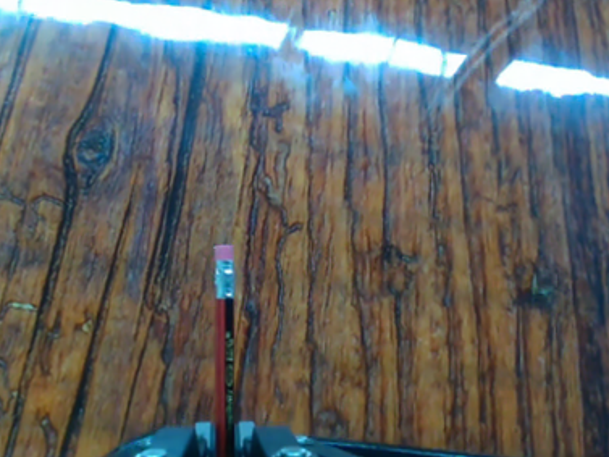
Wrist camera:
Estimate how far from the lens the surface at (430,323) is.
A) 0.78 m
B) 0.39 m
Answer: B) 0.39 m
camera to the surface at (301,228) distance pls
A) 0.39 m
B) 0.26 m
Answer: A) 0.39 m
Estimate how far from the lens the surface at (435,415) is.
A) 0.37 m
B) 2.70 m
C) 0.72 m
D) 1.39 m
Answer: A) 0.37 m
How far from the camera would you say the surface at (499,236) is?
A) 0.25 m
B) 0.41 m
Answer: B) 0.41 m
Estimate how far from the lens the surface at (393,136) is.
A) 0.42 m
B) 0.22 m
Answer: A) 0.42 m
